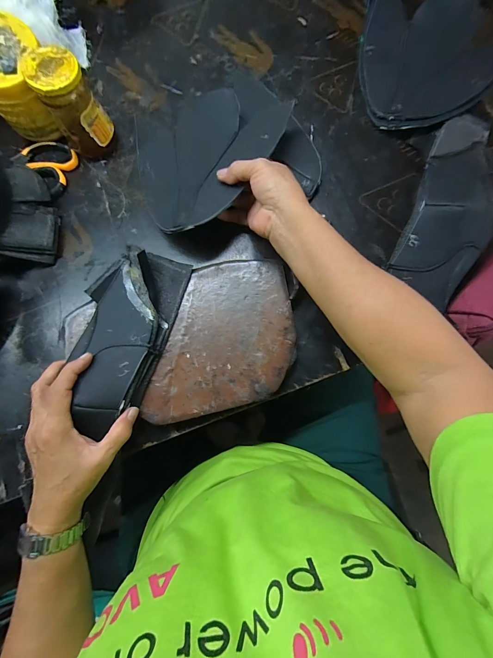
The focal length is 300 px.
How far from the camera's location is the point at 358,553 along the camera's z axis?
0.683 feet

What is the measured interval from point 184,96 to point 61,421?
45.9cm

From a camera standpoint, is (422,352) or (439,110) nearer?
(422,352)

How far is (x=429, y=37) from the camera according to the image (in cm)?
42.4

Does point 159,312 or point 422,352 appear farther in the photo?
point 159,312

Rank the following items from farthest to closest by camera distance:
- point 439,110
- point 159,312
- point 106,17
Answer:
point 106,17 → point 439,110 → point 159,312

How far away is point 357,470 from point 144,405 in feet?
1.05

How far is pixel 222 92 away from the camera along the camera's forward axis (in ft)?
1.31

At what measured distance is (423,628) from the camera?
0.15m

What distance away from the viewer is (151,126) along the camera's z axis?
16.74 inches

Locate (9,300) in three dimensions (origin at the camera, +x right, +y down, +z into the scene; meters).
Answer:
(-0.302, -0.036, 0.382)

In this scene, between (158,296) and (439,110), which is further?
(439,110)

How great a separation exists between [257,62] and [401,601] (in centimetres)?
61.3

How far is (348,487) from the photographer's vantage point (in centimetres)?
33.8

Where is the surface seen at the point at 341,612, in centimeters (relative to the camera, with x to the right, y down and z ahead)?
(5.5, 16.4, 17.3)

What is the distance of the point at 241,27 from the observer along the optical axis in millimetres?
457

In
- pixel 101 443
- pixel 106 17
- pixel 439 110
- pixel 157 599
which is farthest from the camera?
pixel 106 17

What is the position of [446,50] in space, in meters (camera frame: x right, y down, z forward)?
(0.281, -0.393, 0.423)

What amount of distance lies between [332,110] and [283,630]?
1.844 ft

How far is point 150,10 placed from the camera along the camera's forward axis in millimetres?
463

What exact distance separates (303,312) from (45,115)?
16.24 inches

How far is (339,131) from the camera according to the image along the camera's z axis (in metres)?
0.42

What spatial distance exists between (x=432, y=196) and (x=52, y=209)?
471 millimetres
